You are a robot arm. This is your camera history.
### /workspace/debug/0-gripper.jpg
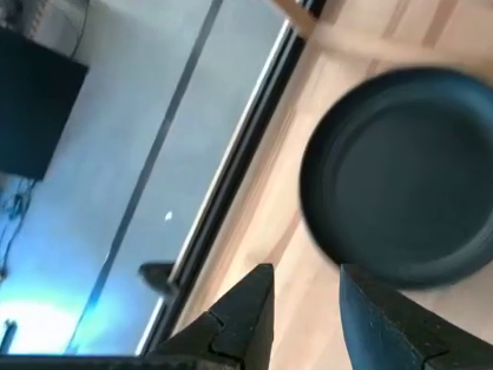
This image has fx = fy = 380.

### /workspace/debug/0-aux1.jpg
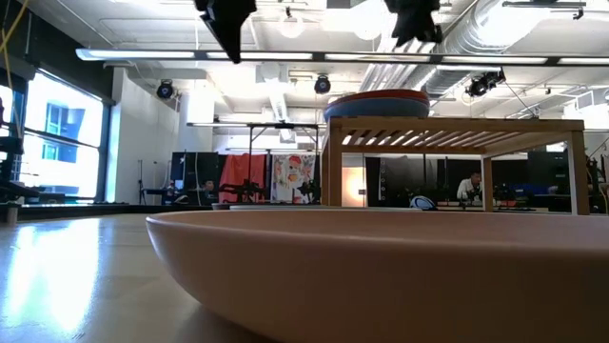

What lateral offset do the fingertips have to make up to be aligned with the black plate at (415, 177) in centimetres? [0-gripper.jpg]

11 centimetres right

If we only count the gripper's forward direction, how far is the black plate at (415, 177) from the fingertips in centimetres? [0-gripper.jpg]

about 23 centimetres

